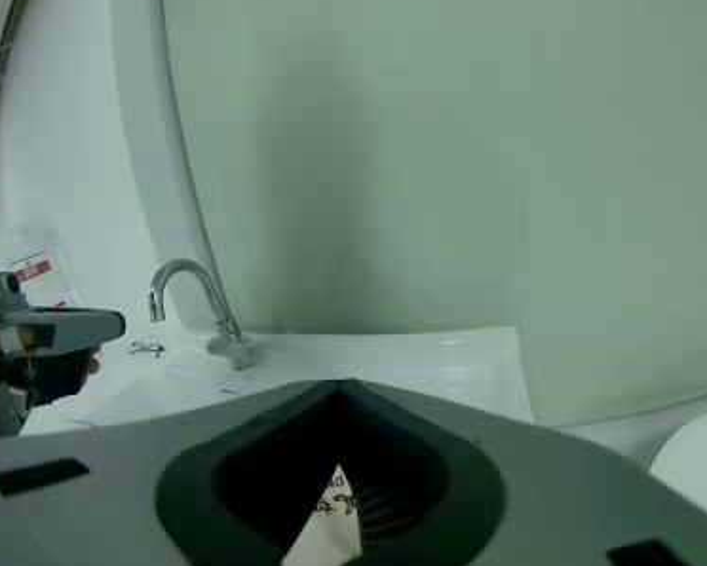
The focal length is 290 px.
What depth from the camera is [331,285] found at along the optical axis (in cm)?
65.9

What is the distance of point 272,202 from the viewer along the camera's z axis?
0.63m

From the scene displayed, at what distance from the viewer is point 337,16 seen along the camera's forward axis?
1.369 feet

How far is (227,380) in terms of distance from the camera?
22.37 inches

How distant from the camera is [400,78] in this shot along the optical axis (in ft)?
1.43

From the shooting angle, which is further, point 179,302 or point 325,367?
point 179,302

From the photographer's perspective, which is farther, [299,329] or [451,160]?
[299,329]

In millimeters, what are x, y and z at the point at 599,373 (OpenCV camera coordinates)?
(531, 214, 517)

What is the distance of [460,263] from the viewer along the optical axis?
1.755 ft

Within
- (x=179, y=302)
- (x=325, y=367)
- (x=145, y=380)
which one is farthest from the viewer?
(x=179, y=302)

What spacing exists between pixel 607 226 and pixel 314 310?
0.64 meters

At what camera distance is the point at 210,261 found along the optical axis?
2.547 ft

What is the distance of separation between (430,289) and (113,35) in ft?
3.45

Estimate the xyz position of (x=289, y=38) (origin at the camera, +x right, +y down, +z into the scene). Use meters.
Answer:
(-0.134, -0.510, 0.465)

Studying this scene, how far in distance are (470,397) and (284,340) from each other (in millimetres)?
361

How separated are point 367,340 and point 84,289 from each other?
1.32 metres

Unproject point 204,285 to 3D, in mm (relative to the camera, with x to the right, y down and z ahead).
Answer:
(-279, 11, 505)

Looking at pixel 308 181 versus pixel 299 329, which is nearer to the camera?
pixel 308 181

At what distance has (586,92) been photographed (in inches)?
13.32

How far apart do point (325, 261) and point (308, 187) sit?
16.9 cm

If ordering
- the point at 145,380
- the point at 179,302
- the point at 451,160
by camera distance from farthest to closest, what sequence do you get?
the point at 179,302
the point at 145,380
the point at 451,160

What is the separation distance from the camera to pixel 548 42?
325 millimetres

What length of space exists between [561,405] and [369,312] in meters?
0.50
